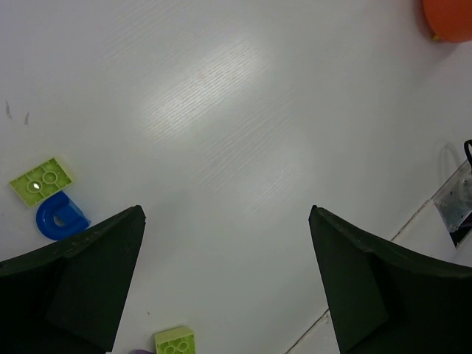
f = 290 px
Determine the physical width of the lime brick. [centimeters] Number only.
Answer:
3.1
For this image, determine the depth of the lime brick. [centimeters] Number only.
Answer:
28.9
